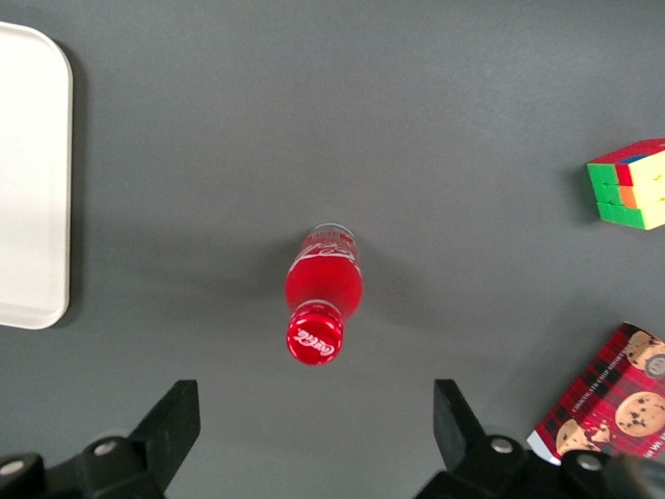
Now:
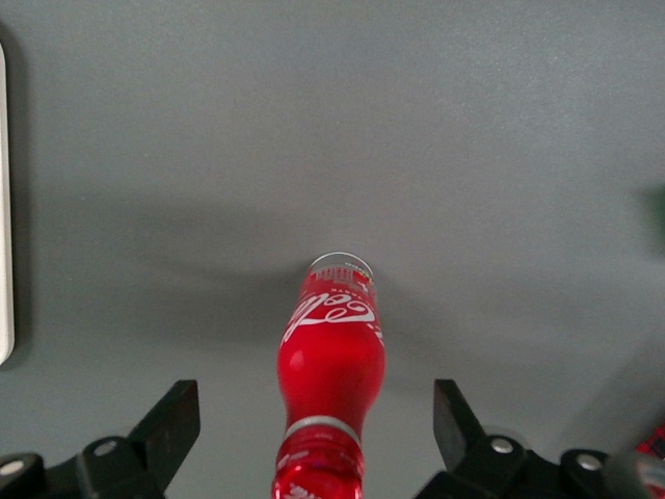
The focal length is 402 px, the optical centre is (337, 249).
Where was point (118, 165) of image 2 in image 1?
[156, 157]
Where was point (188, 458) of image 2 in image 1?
[208, 400]
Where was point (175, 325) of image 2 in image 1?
[198, 286]
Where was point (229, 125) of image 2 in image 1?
[243, 124]
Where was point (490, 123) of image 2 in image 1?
[444, 120]
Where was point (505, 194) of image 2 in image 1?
[458, 176]
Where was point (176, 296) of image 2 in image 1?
[200, 262]
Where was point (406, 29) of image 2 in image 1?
[378, 51]
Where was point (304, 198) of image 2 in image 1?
[302, 180]
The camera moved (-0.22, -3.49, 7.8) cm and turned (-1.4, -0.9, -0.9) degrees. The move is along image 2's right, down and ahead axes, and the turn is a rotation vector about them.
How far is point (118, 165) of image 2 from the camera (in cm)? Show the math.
Same point in image 1: (156, 157)
Lens distortion: small
Without the rotation = (156, 157) rotated by (1.4, 0.9, 0.9) degrees = (164, 144)
Shift in x = 164 - 118 = 46 px
Pixels from centre = 164 - 337 = -173 px
Depth = (focal length * move right - pixels from centre * move ahead) / shift = (402 * (-0.22) - (-173) * 7.8) / 46 = (-88.44 - (-1349.4)) / 46 = 1260.96 / 46 = 27.4 cm
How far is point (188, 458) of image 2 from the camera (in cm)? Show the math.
Same point in image 1: (208, 400)
Lens distortion: small
Without the rotation = (208, 400) rotated by (1.4, 0.9, 0.9) degrees = (214, 386)
Shift in y = 386 - 458 = -72 px
Pixels from centre = 386 - 249 = 137 px
Depth = (focal length * move down - pixels from centre * move ahead) / shift = (402 * (-3.49) - 137 * 7.8) / (-72) = (-1402.98 - 1068.6) / (-72) = -2471.58 / (-72) = 34.3 cm
